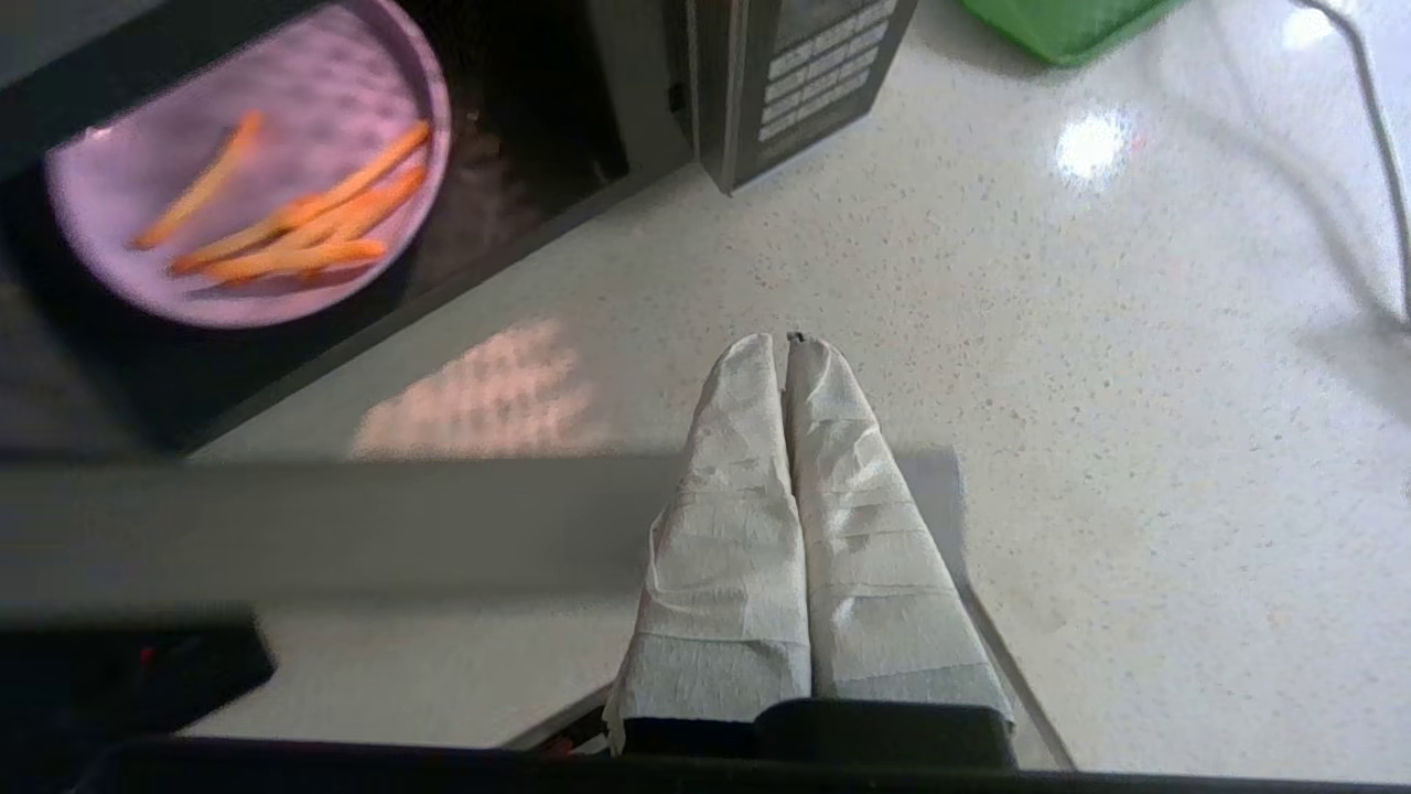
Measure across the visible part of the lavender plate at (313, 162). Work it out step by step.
Physical span ≈ 20.2 cm
Endpoints: (96, 277), (446, 92)
Span in the image = √((446 − 96)² + (277 − 92)²) = 396 px
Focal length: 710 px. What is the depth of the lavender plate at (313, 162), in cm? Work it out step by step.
Depth = focal length × physical span ÷ span in the image = 710 × 20.2 ÷ 396 = 36.2 cm
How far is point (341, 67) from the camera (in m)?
0.38
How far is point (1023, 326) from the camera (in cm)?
44.4
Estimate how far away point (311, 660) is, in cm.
41.7
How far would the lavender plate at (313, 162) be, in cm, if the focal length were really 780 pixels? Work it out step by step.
Depth = focal length × physical span ÷ span in the image = 780 × 20.2 ÷ 396 = 39.8 cm
